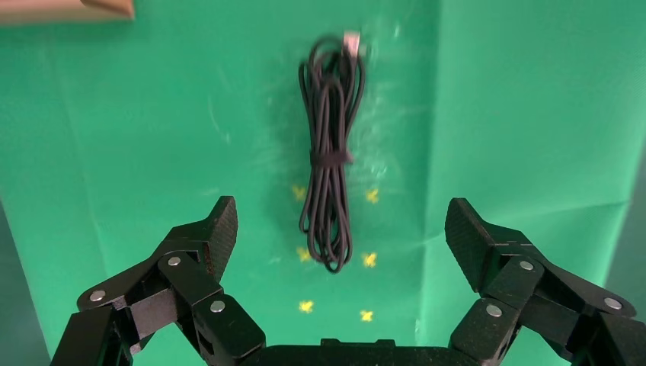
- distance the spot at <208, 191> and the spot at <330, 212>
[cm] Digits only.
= 10.6
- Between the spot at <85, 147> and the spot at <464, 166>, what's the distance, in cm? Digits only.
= 31.1
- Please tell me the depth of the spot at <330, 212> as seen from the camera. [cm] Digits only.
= 26.4
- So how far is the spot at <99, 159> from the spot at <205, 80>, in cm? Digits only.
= 12.4
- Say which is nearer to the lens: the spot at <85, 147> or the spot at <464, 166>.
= spot at <464, 166>
